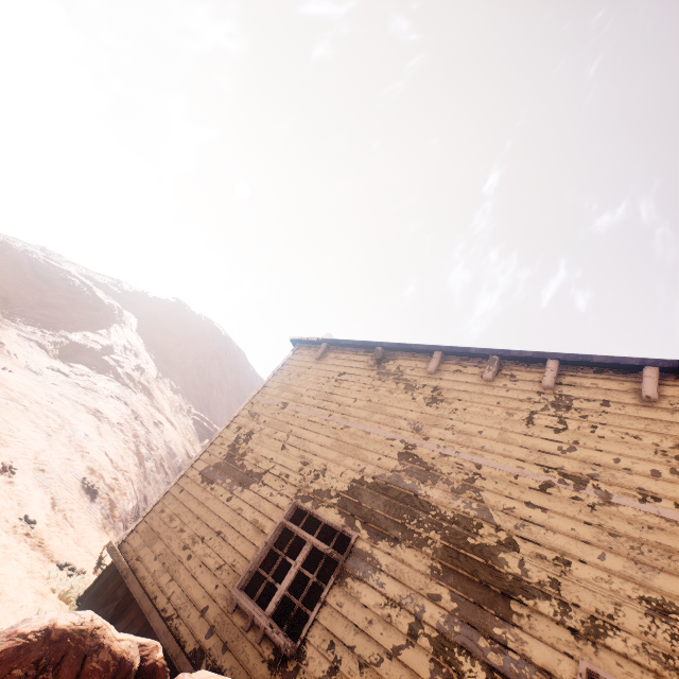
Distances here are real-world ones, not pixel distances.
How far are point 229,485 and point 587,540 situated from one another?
576 cm

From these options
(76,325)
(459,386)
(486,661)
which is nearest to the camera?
(486,661)

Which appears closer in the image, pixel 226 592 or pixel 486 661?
pixel 486 661

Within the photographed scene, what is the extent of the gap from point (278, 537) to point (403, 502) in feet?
7.02

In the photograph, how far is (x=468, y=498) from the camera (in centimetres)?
459

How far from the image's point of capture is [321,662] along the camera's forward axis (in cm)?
388

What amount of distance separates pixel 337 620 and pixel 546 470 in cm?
324

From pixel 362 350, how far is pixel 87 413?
1486 cm

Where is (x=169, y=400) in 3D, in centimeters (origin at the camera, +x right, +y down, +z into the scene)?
(-1435, 514, 2861)

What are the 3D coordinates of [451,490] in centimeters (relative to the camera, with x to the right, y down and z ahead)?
(157, 212, 477)

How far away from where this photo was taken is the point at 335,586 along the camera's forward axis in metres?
4.45

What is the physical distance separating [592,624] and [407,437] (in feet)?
9.91

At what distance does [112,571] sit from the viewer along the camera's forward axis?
641 cm

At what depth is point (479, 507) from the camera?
14.6 ft

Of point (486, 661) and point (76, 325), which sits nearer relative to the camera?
point (486, 661)

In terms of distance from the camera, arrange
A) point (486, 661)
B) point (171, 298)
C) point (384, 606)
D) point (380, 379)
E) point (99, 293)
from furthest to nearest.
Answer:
point (171, 298) → point (99, 293) → point (380, 379) → point (384, 606) → point (486, 661)

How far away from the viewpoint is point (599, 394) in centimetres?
495

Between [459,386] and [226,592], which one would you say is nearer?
[226,592]

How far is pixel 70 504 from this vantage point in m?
10.1

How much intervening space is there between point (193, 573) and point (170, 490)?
231 centimetres

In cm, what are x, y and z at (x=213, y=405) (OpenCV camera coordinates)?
(-1617, 853, 4366)

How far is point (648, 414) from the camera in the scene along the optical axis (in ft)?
14.6

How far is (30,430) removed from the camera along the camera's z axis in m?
11.1
